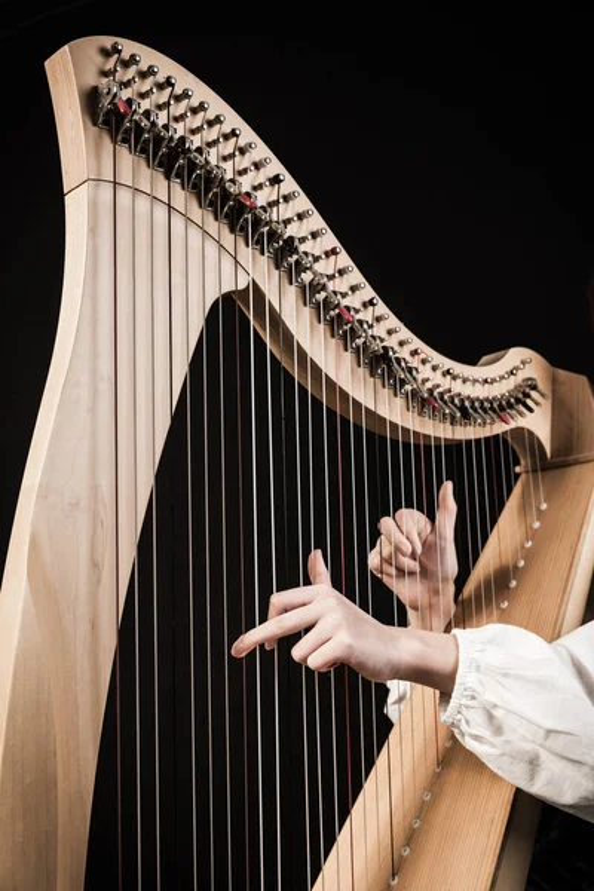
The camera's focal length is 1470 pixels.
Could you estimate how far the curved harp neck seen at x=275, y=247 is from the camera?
1.55 m

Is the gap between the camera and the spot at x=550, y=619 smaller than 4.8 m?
Yes

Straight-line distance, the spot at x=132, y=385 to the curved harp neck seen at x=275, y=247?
0.33 m

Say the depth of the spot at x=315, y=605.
1.39 m

